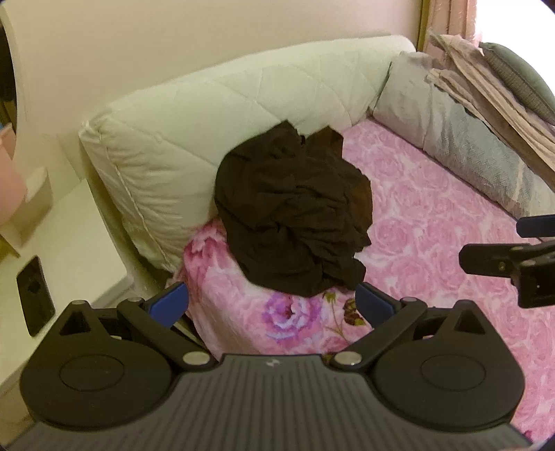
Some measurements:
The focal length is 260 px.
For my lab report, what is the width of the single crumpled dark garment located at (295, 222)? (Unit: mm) 332 millimetres
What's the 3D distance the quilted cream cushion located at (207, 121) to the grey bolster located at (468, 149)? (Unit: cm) 69.3 centimetres
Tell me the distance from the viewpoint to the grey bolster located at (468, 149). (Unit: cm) 57.8 centimetres
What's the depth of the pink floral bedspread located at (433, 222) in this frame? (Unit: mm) 541 millimetres
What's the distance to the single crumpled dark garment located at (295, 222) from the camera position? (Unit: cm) 46.8 centimetres
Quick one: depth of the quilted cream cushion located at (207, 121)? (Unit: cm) 44.5 centimetres
